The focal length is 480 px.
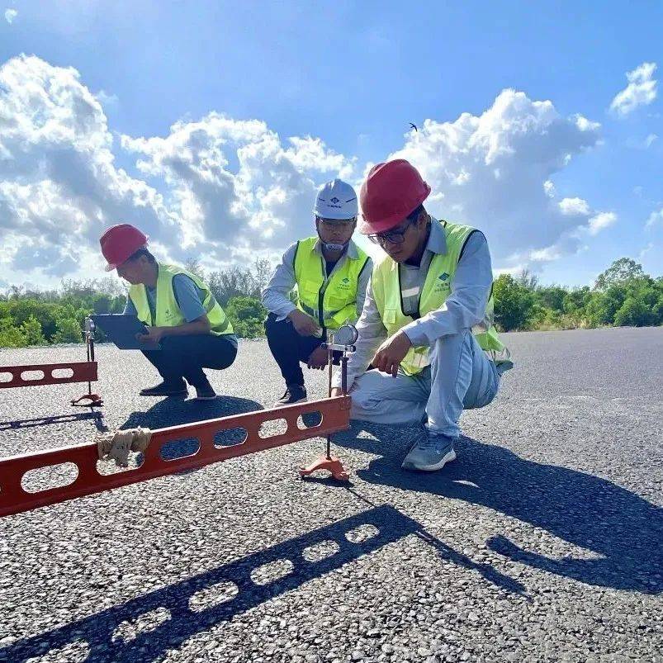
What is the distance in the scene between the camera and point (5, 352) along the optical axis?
9508 millimetres

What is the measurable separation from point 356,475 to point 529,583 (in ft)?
3.69

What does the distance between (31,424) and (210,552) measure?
2.60 m

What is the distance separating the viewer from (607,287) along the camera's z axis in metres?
43.4

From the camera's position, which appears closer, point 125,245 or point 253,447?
point 253,447

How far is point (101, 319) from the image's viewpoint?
405 centimetres

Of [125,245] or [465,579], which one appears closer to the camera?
[465,579]

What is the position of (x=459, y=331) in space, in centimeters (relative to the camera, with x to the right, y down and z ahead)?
(69, 0, 259)

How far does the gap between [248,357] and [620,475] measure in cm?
651

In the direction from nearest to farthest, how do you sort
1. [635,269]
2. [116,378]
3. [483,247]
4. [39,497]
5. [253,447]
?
[39,497], [253,447], [483,247], [116,378], [635,269]

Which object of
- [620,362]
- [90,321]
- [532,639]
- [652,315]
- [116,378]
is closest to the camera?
[532,639]

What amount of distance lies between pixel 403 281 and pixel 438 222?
410 millimetres

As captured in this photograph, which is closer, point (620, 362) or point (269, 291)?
point (269, 291)

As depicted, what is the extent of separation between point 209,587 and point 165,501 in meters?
0.77

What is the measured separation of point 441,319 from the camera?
2.48 metres

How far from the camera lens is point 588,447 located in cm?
318

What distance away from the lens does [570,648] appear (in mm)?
1253

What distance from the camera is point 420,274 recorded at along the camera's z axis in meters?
2.88

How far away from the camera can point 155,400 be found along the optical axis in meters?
4.57

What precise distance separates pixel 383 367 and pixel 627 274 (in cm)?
6316

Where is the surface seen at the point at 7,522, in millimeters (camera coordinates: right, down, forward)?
(-1350, 793, 1997)

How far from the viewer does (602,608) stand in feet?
4.66

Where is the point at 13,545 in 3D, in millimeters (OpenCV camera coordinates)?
(-1198, 806, 1810)
